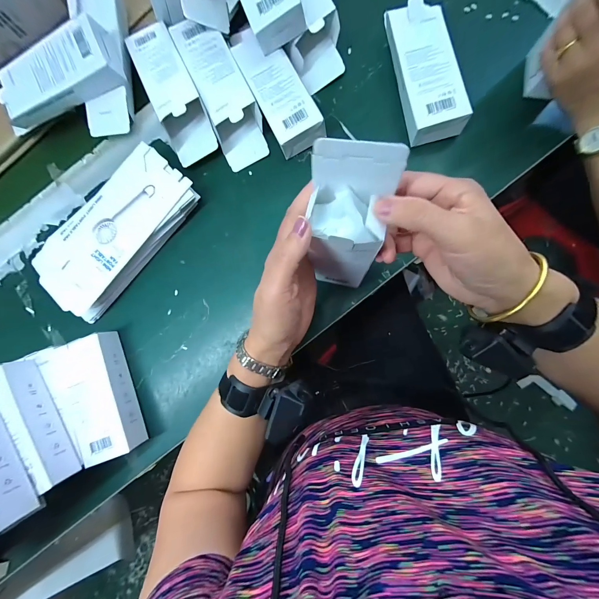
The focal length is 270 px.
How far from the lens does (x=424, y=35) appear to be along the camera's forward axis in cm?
34.1

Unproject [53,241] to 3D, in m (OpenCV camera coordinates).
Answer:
(-0.347, -0.082, 0.380)

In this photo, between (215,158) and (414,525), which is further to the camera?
(215,158)

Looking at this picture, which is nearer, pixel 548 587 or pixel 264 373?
pixel 548 587

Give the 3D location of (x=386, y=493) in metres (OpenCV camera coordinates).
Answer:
(0.061, 0.136, 0.189)

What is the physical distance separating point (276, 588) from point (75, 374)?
366 mm

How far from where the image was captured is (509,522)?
6.57 inches

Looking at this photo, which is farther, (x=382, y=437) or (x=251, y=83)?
(x=251, y=83)

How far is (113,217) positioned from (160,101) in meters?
0.173

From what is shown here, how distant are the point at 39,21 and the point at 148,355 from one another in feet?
1.656

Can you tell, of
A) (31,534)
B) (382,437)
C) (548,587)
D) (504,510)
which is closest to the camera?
(548,587)

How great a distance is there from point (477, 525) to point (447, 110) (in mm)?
415

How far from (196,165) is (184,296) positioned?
195mm

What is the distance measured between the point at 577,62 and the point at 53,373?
0.722 m

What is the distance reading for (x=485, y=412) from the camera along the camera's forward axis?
100.3 cm

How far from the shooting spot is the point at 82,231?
14.73 inches

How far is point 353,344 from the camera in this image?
20.46 inches

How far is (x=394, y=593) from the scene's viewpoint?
13.9 cm

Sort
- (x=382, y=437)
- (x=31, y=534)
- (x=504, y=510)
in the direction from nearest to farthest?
(x=504, y=510) < (x=382, y=437) < (x=31, y=534)

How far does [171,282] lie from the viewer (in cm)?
39.6

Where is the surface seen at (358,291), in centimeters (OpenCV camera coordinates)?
(8.2, -1.2, 37.1)

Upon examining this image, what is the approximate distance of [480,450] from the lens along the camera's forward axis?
8.05 inches

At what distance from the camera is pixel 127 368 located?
0.386 m
